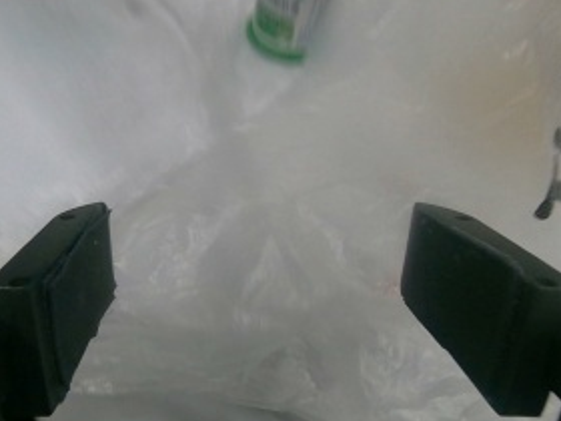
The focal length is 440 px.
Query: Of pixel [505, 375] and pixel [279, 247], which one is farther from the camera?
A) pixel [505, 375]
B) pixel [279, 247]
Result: B
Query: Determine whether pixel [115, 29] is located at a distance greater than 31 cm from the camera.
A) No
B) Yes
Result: A
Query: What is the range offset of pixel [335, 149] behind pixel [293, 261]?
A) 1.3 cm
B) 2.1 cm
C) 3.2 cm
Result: C
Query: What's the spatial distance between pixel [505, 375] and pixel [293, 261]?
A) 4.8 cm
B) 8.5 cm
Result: B
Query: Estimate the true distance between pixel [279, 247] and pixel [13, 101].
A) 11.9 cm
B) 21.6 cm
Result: A
